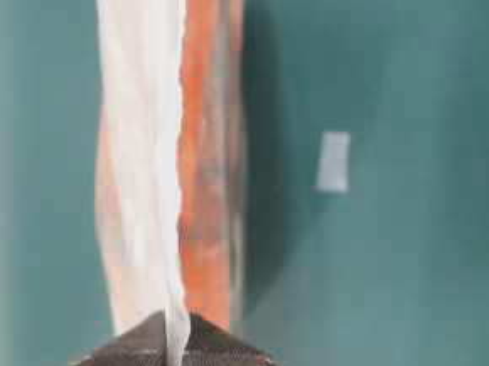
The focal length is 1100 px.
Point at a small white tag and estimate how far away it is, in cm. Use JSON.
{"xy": [331, 179], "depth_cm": 33.6}
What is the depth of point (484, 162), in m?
0.335
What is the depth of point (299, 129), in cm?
33.1
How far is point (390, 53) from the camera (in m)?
0.323
